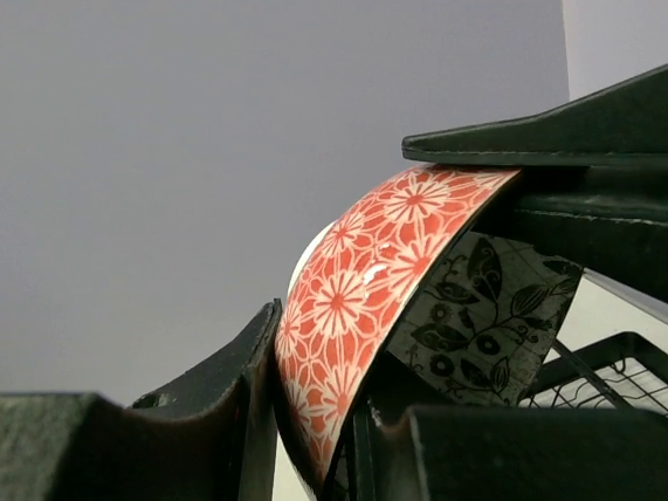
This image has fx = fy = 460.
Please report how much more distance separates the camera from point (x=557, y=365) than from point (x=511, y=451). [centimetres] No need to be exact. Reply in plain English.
Roughly 61 centimeters farther from the camera.
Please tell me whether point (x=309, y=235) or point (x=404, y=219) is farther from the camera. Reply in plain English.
Point (x=309, y=235) is more distant.
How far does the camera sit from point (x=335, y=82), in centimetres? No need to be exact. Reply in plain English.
About 66 centimeters.
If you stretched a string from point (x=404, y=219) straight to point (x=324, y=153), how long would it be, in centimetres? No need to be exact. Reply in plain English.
About 62 centimeters, straight-line.
